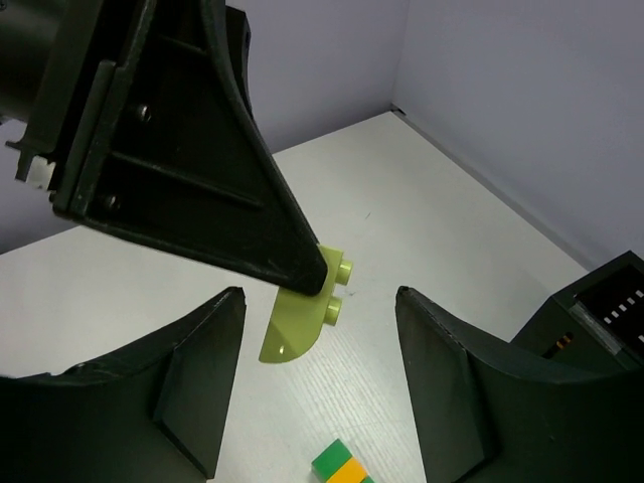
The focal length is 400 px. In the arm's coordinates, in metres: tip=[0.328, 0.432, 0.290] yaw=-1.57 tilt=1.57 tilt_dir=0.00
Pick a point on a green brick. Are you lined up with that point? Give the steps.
Green brick: pixel (336, 455)
Going straight down, the gripper lands at: (318, 295)
Offset right in the image ~ 0.020 m
Offset up in the image ~ 0.002 m
Image right, in the arm's axes = (cos(yaw), sin(yaw)) = (cos(-1.57), sin(-1.57)) = (0.001, -1.000)
Image up, in the arm's axes = (-sin(yaw), cos(yaw)) = (1.000, 0.001)
Move = offset right * image right + offset up * image up = 0.020 * (0.001, -1.000) + 0.002 * (1.000, 0.001) = (0.002, -0.020) m
Goal = tip + move = (0.328, 0.432) + (0.002, -0.020) = (0.330, 0.412) m
Distance to move = sqrt(0.002**2 + (-0.020)**2) = 0.02010 m
Lined up (within 0.02 m)? 0.02010 >= 0.02, so no
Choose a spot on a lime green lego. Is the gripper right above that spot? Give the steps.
Lime green lego: pixel (298, 317)
Going straight down, the gripper lands at: (318, 295)
Offset right in the image ~ -0.007 m
Offset up in the image ~ -0.009 m
Image right, in the arm's axes = (cos(yaw), sin(yaw)) = (cos(-1.57), sin(-1.57)) = (0.001, -1.000)
Image up, in the arm's axes = (-sin(yaw), cos(yaw)) = (1.000, 0.001)
Move = offset right * image right + offset up * image up = -0.007 * (0.001, -1.000) + (-0.009) * (1.000, 0.001) = (-0.009, 0.007) m
Goal = tip + move = (0.328, 0.432) + (-0.009, 0.007) = (0.319, 0.439) m
Distance to move = sqrt((-0.009)**2 + 0.007**2) = 0.011 m
Lined up (within 0.02 m)? 0.011 < 0.02, so yes
